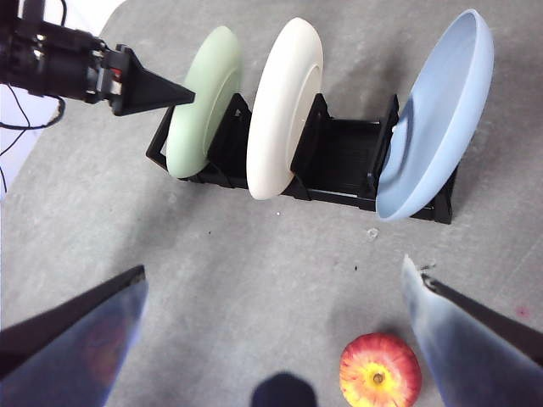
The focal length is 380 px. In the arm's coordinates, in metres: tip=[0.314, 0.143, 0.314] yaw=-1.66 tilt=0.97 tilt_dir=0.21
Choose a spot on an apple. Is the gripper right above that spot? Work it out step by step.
Apple: at (381, 371)
Spot straight below the gripper: (386, 368)
Error right in the image ≈ -0.005 m
Error up in the image ≈ -0.002 m
Image right, in the arm's axes = (cos(yaw), sin(yaw)) = (cos(-1.66), sin(-1.66)) = (-0.089, -0.996)
Image up, in the arm's axes = (-sin(yaw), cos(yaw)) = (0.996, -0.089)
Move = error right × image right + error up × image up = -0.005 × (-0.089, -0.996) + (-0.002) × (0.996, -0.089) = (-0.002, 0.005) m
Goal = tip + move = (0.314, 0.143) + (-0.002, 0.005) = (0.312, 0.148) m
Distance to move = √((-0.002)² + 0.005²) = 0.005 m
Lined up (within 0.02 m)? 0.005 < 0.02, so yes
